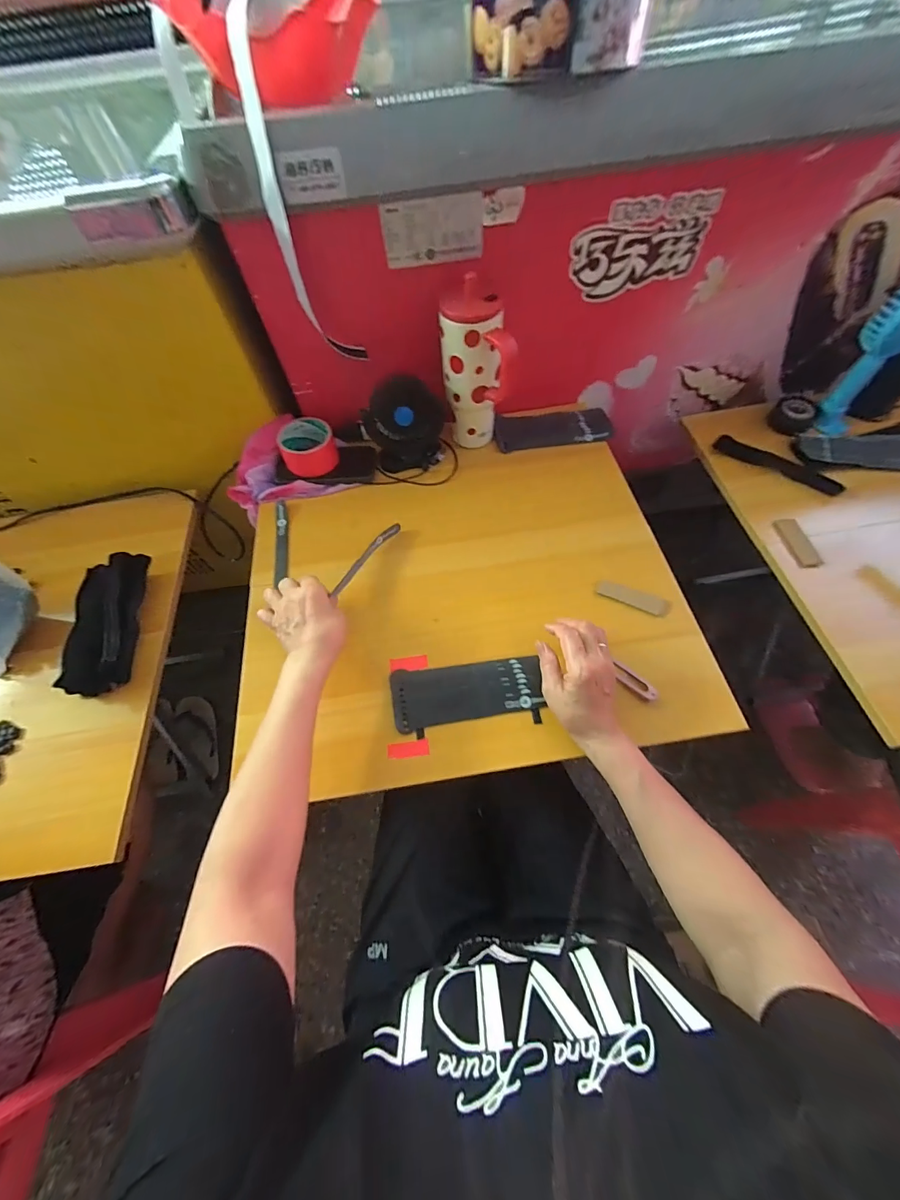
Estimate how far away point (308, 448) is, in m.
0.645
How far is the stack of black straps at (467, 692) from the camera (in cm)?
49.1
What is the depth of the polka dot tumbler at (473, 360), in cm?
60.8
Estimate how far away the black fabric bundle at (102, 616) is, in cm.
59.1
